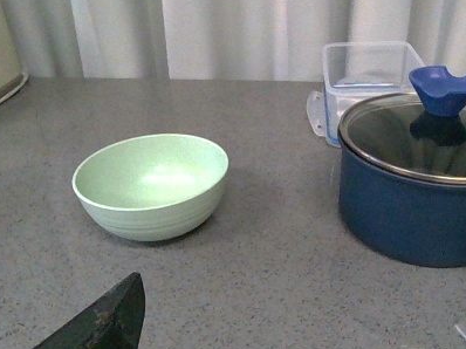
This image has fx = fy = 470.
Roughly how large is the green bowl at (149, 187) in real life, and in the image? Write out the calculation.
Actual size ≈ 12.5 cm
Edges: (73, 187), (224, 187)
Size in pixels = 224 − 73 = 151 px
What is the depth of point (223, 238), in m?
0.413
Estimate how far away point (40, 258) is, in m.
0.391
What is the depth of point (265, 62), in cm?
78.4
